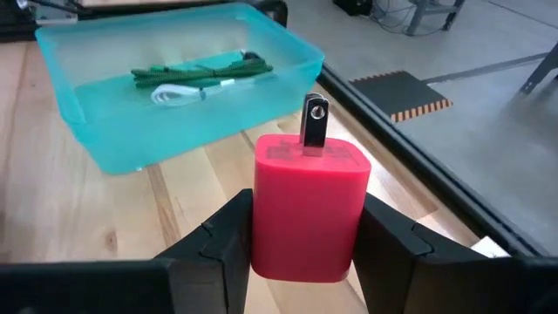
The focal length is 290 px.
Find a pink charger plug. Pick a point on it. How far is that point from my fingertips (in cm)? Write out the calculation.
Where the fingertips would meet: at (304, 203), depth ≈ 10.9 cm
Pink charger plug: at (307, 205), depth ≈ 8.5 cm
Forward = object depth - fingertip depth = 8.5 - 10.9 = -2.4 cm
Right of the fingertips ≈ -0.2 cm
Down from the fingertips ≈ -0.3 cm
Distance = sqrt(forward^2 + right^2 + down^2) = sqrt((-2.4)^2 + (-0.2)^2 + (-0.3)^2) = 2.4 cm
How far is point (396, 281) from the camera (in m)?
0.07
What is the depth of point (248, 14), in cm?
40.1
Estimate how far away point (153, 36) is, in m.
0.36
